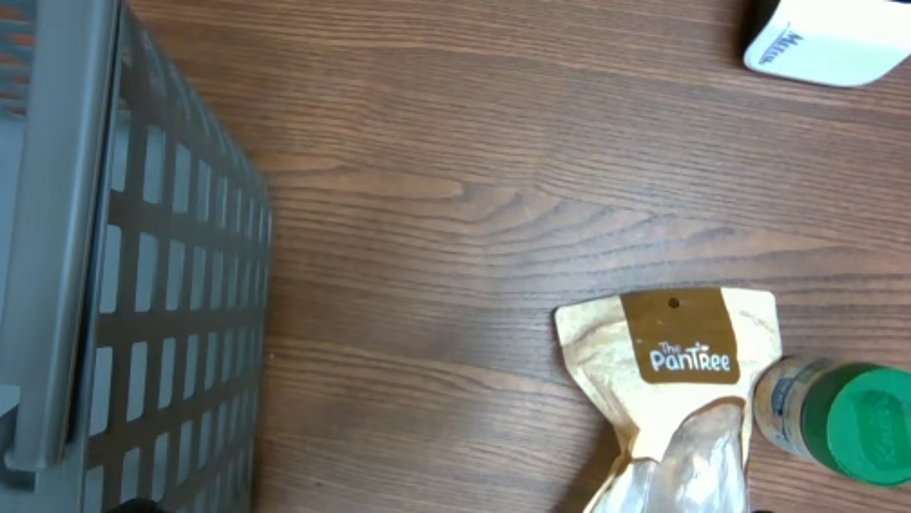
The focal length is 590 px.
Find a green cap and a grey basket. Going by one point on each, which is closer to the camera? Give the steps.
Green cap: pixel (875, 410), depth ≈ 32.0 cm
Grey basket: pixel (71, 220), depth ≈ 12.7 cm
Compare the depths: 12.7 < 32.0
Answer: grey basket
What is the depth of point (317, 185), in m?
0.405
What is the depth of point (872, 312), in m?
0.403
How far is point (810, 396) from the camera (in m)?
0.333
